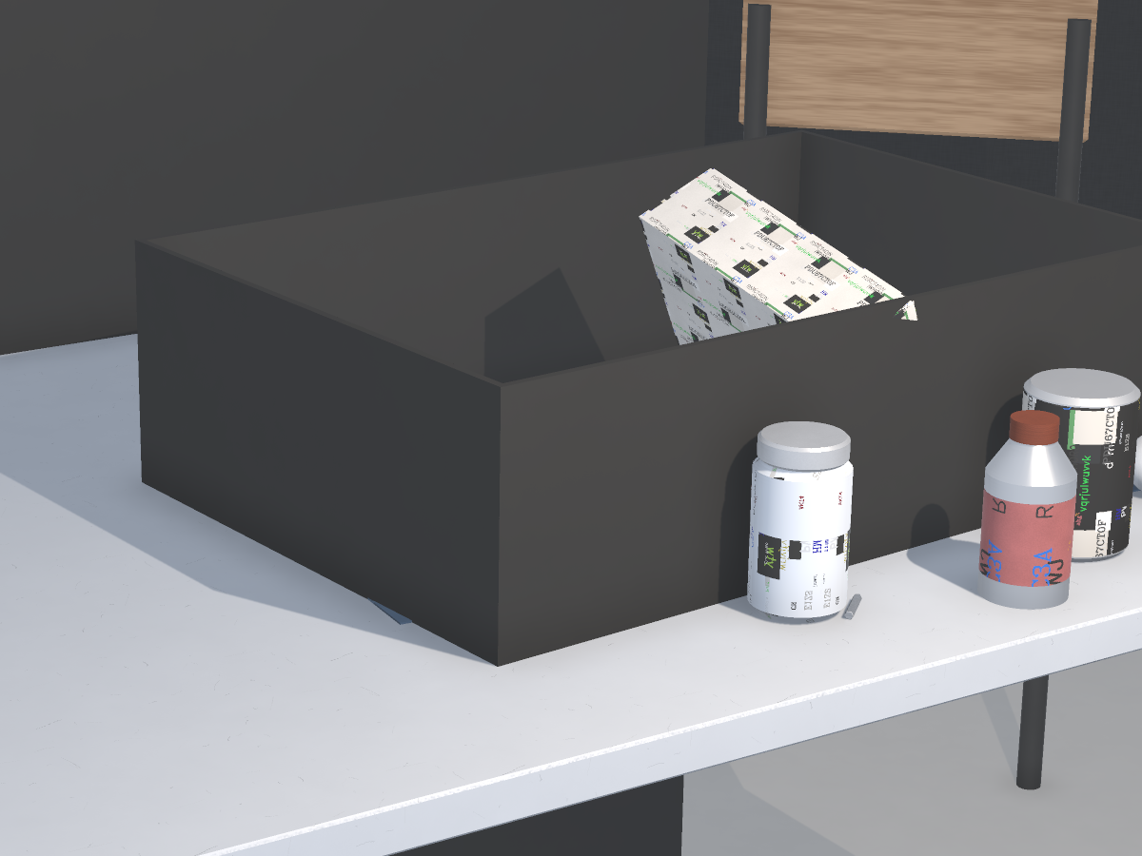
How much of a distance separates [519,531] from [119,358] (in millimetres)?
677

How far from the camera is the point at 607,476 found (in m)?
1.743

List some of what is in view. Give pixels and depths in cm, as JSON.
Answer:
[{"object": "bottle", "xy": [1028, 516], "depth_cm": 181.0}]

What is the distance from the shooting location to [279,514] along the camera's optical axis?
1.888m

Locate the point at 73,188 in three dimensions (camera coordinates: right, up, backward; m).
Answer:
(-0.383, 0.184, -2.295)

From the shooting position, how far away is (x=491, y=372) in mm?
2185

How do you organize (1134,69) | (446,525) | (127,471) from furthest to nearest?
(1134,69) → (127,471) → (446,525)

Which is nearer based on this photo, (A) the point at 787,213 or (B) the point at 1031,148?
(A) the point at 787,213

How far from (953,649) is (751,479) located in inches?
6.38

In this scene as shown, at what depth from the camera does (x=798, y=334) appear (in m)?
1.812

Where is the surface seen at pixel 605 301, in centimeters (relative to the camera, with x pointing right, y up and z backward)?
(2.6, 9.5, -223.8)

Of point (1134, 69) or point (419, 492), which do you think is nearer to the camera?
point (419, 492)

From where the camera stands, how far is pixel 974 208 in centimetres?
218.9

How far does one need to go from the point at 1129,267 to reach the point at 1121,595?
0.256 m

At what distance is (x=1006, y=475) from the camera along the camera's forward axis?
1.811 m

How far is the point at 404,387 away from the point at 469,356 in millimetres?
420

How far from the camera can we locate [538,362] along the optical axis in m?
2.211

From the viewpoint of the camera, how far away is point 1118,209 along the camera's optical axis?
4.577 metres
